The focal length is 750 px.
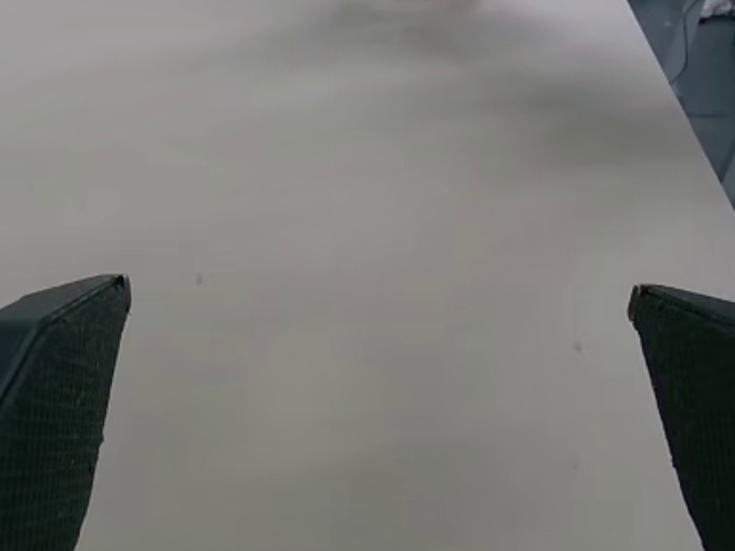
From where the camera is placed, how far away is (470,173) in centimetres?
25.6

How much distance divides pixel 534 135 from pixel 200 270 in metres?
0.149

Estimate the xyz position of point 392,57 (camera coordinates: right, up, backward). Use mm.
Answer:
(11, 101, -347)

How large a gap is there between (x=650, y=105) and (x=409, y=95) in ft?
0.336

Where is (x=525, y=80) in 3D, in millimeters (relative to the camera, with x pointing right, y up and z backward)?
(69, 86, -333)

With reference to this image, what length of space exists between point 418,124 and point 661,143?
9.3cm

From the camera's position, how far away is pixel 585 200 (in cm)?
24.8

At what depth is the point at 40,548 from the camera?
2.76 inches

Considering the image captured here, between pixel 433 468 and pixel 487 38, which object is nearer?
pixel 433 468

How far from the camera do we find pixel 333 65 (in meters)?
0.335

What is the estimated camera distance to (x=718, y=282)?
21.6cm

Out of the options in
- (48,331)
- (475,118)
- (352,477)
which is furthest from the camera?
(475,118)

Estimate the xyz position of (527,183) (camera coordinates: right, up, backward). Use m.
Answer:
(0.053, 0.031, -0.254)

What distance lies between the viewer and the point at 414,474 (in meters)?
0.148

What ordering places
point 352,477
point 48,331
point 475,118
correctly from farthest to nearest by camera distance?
point 475,118 > point 352,477 > point 48,331

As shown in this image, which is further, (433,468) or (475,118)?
(475,118)

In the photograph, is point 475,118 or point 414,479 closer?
point 414,479

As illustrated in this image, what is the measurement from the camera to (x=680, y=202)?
0.830 feet

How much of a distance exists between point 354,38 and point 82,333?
310mm

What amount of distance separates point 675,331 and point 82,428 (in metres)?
0.070

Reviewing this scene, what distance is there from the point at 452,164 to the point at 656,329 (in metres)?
0.170

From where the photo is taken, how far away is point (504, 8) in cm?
42.1

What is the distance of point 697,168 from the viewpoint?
0.274 m
